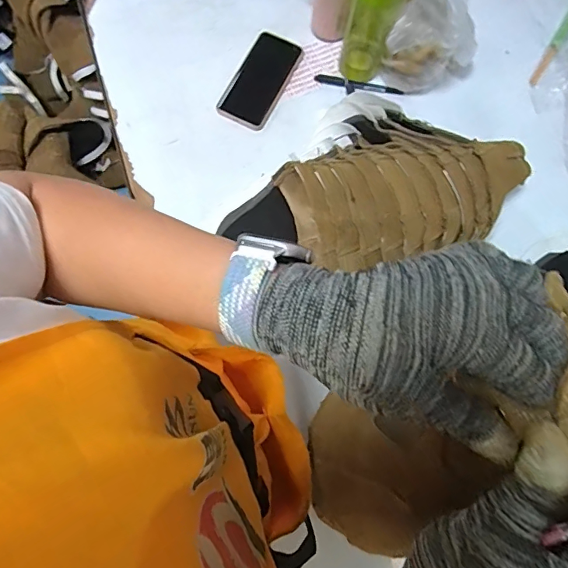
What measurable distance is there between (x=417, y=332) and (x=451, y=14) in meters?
0.647

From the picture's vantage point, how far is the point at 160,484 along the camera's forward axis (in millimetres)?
238

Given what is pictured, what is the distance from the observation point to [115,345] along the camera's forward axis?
25.8 cm

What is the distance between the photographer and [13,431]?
0.177 m

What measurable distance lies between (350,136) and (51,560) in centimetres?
58.4

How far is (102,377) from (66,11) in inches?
56.27

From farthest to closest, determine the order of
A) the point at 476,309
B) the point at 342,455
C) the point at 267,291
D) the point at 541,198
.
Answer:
the point at 541,198 → the point at 342,455 → the point at 267,291 → the point at 476,309

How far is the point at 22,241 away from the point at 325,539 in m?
0.503

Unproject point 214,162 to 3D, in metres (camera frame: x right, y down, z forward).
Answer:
(-0.107, -0.188, 0.702)

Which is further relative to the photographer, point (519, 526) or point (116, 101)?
point (116, 101)

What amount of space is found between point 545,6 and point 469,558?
941 mm

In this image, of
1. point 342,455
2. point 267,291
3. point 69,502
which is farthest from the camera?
point 342,455

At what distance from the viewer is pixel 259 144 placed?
2.310 feet

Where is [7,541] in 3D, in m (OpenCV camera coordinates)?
(-0.096, 0.089, 0.160)

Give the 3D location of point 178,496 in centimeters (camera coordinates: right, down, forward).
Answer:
(-5.8, 11.7, 25.4)

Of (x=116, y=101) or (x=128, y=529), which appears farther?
(x=116, y=101)

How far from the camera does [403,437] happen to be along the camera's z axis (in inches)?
14.72

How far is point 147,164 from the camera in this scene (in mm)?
697

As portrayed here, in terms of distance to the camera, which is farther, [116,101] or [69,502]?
[116,101]

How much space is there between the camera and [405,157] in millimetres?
531

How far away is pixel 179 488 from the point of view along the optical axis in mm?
256

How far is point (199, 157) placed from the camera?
70.3 cm

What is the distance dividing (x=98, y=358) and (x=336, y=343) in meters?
0.122
